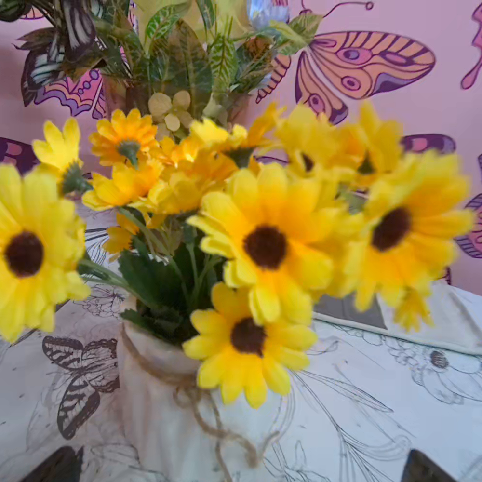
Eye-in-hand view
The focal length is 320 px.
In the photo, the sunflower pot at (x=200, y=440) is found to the left of the gripper.
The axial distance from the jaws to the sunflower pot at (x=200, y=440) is 1.5in.
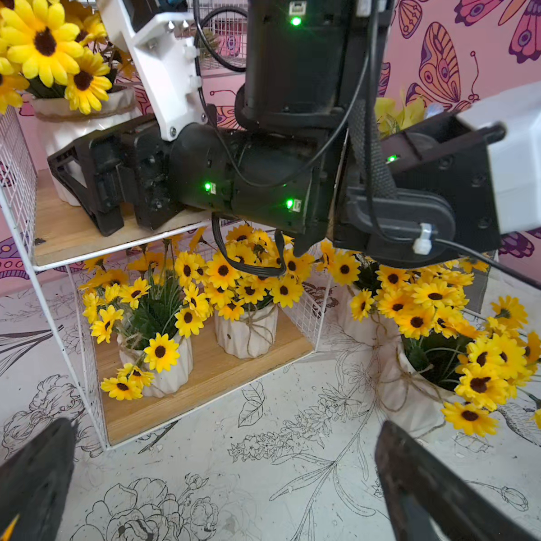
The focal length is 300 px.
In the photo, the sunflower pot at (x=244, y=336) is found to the right of the gripper.
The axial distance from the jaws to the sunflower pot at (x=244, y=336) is 10.3in.
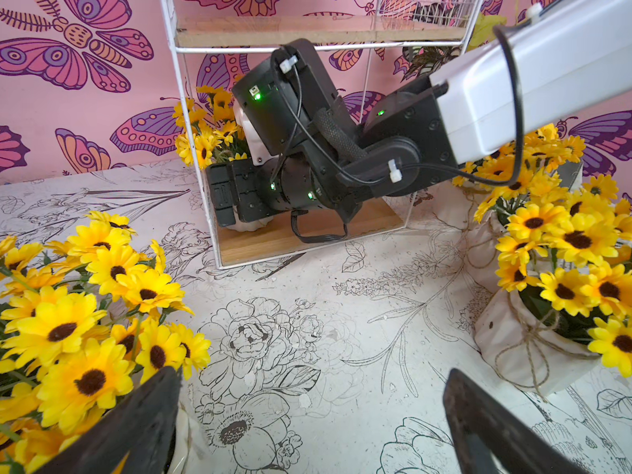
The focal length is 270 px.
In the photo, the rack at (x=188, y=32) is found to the left of the gripper.
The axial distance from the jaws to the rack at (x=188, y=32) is 7.7in.
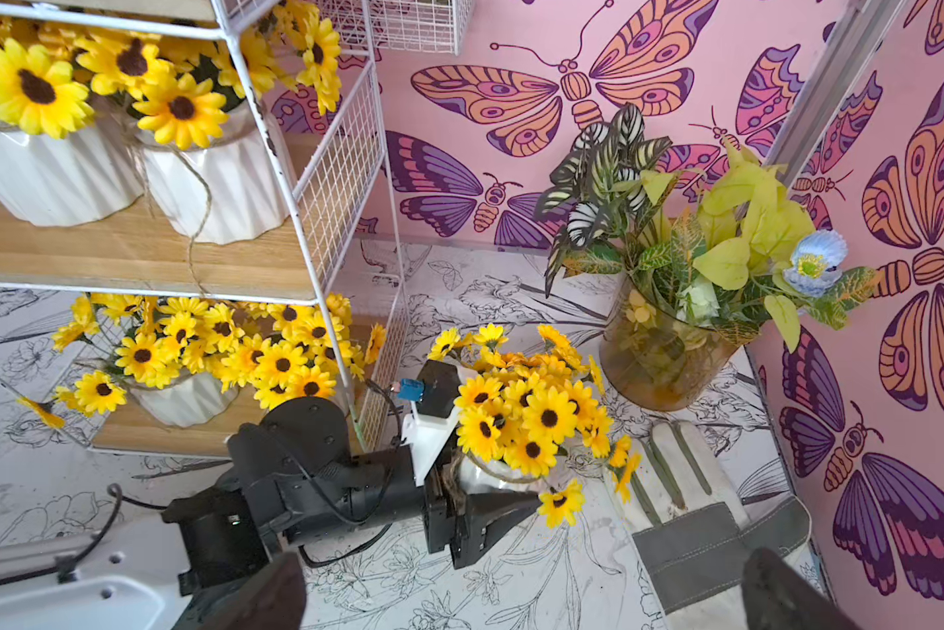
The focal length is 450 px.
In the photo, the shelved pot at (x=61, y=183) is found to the left of the gripper.
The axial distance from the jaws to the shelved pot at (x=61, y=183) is 9.7in.
